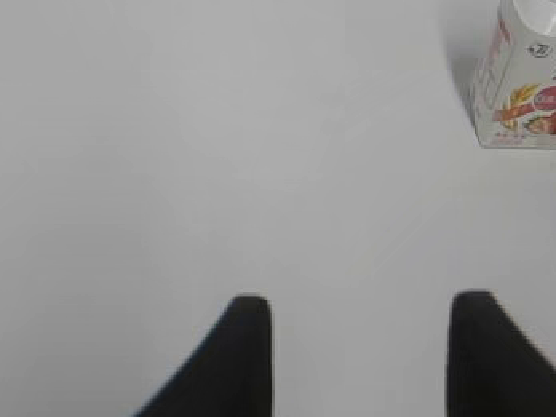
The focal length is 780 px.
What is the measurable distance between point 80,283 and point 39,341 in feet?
0.090

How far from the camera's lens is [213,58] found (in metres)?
0.418

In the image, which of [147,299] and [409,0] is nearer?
[147,299]

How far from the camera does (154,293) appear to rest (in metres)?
0.330

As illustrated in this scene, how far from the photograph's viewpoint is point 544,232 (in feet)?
1.156

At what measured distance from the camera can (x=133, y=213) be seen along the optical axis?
13.95 inches

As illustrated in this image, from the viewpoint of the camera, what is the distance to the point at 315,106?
398mm

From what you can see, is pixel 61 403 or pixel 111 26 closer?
pixel 61 403

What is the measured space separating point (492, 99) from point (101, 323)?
7.81 inches

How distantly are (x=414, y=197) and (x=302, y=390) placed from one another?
0.353 ft

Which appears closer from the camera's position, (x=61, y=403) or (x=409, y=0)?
(x=61, y=403)

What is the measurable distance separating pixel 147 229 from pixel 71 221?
33 millimetres

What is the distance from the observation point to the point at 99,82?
40.4 cm

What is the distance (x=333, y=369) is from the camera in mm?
310

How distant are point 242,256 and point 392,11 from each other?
191 mm

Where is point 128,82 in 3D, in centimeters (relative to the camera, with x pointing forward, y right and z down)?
(40.5, -7.6, -6.5)

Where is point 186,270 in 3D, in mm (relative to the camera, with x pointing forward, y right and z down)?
(337, -38, 26)

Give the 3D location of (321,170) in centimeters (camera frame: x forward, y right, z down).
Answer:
(37.2, 2.1, -1.8)

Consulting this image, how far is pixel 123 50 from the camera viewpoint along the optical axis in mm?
419

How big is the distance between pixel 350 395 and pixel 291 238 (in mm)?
74

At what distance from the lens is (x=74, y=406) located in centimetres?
30.2
